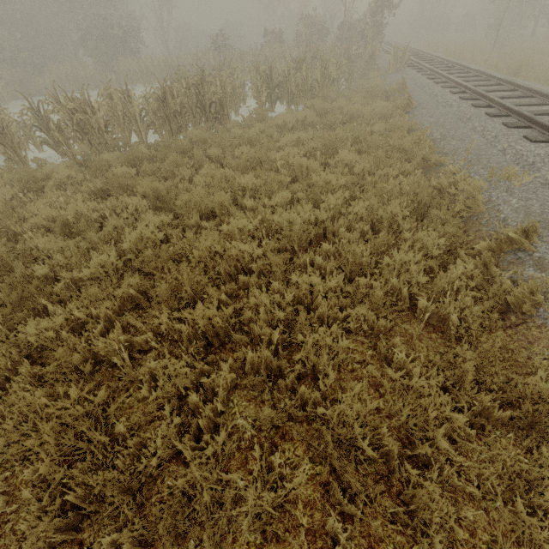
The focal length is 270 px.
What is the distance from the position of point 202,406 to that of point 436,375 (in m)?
2.29

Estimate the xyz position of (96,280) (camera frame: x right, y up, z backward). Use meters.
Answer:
(-2.66, -0.08, -4.10)

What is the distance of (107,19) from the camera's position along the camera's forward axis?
2042 centimetres

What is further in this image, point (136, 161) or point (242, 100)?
point (242, 100)

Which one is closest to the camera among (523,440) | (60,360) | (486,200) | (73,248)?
(523,440)

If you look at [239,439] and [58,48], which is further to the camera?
[58,48]

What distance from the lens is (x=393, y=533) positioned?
2092mm

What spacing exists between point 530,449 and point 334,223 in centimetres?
362

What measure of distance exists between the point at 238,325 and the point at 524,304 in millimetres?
3341

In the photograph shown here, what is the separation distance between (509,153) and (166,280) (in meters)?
7.26

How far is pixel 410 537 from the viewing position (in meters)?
2.07

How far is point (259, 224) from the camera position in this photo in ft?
15.9

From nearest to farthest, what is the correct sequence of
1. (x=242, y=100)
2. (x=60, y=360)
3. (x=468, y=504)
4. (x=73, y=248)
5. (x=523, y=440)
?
(x=468, y=504), (x=523, y=440), (x=60, y=360), (x=73, y=248), (x=242, y=100)

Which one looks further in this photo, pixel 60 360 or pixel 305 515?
pixel 60 360

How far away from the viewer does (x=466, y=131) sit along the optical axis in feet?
23.3

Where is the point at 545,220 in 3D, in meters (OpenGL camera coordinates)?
(4.01, 0.80, -4.05)

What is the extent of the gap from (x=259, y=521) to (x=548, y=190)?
6.35 meters

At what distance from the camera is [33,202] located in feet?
20.3

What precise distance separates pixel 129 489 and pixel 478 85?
577 inches

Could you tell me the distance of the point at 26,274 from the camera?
14.0 ft

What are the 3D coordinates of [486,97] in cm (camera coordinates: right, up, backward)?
(646, 539, -835)

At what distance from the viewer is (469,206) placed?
193 inches

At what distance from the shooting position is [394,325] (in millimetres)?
3482
